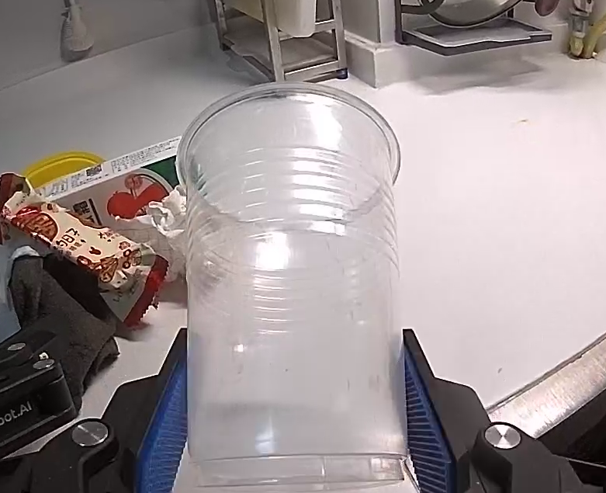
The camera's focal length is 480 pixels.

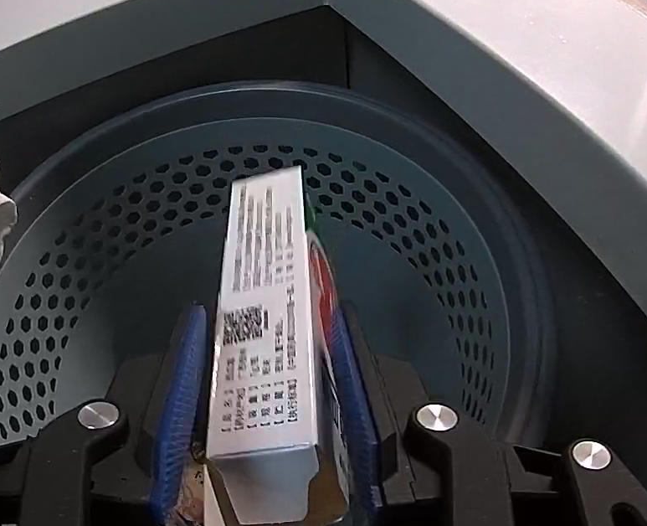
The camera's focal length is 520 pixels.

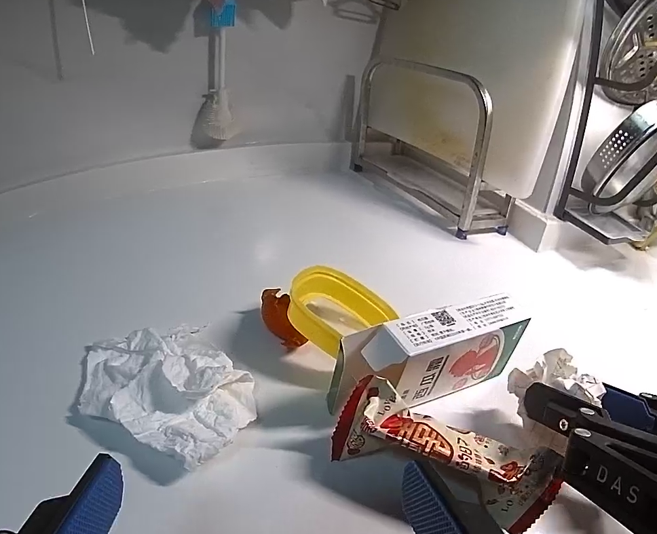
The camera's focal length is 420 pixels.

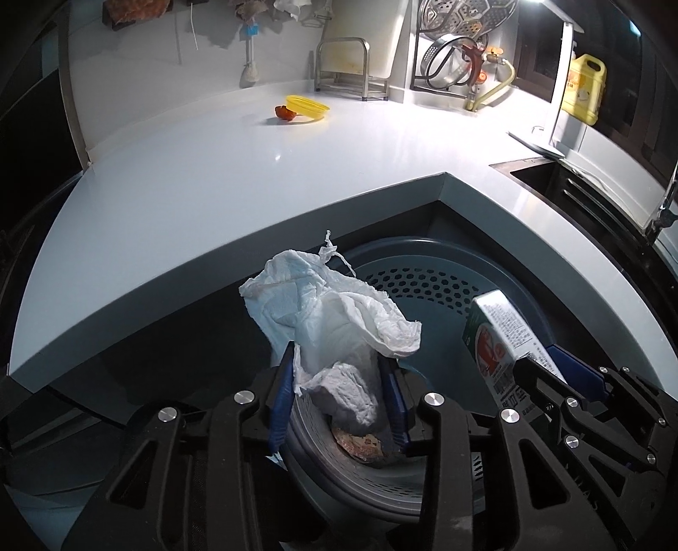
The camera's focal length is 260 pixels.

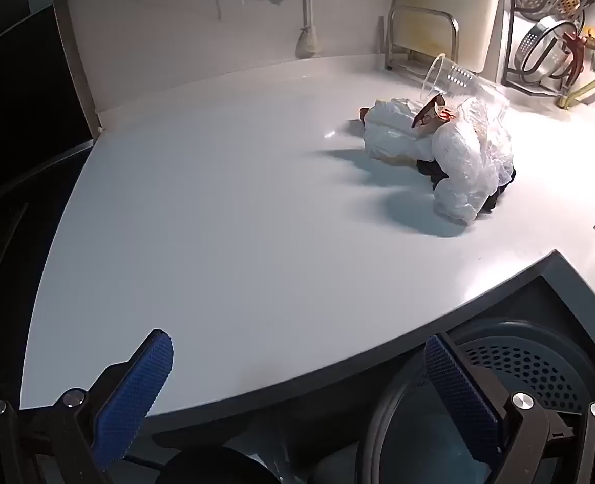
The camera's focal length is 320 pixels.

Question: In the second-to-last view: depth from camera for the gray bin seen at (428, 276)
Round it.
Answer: 29cm

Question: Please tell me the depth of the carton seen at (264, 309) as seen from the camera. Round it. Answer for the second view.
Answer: 12cm

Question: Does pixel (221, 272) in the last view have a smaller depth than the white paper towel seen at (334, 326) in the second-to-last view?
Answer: Nope

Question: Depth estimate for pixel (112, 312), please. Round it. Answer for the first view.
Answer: 23cm

